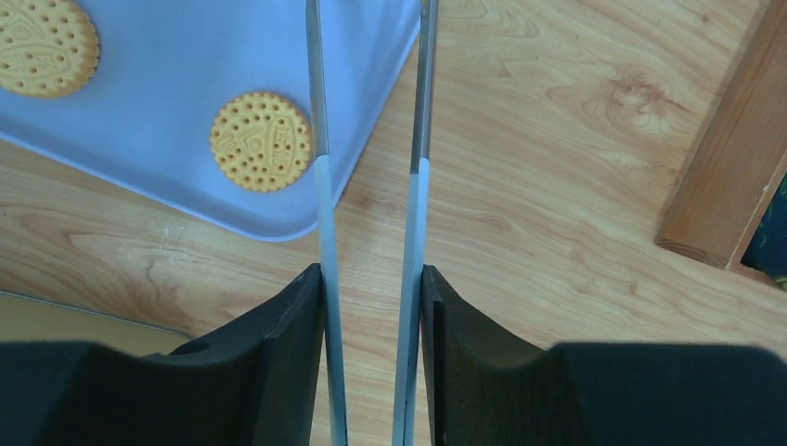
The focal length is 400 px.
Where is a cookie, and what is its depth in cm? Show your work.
Position in the image: (261, 132)
Opposite edges: (239, 97), (284, 187)
Size in pixels = √((284 − 239)² + (187 − 97)²) = 101 px
Actual size ≈ 4.7 cm
Depth = focal length × actual size / size in pixels = 400 × 4.7 / 101 = 18.6 cm
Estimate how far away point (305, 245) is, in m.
0.223
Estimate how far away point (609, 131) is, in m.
0.238
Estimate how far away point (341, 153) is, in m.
0.210
